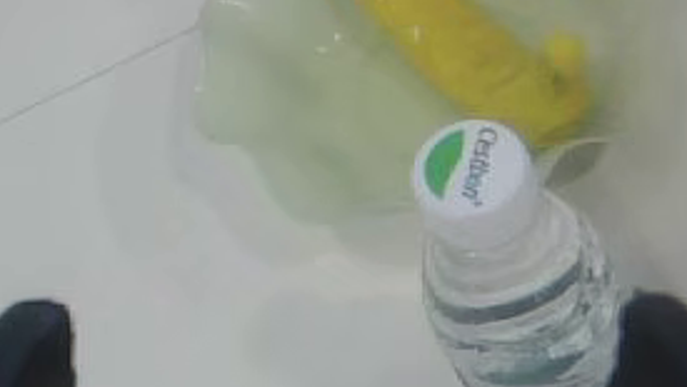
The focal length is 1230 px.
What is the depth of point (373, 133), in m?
0.56
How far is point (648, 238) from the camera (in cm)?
49.3
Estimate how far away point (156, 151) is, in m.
0.60
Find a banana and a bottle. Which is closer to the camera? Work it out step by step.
Banana: at (468, 56), depth: about 52.1 cm
Bottle: at (523, 298), depth: about 34.2 cm
Compare the depths: 34.2 < 52.1
Closer: bottle
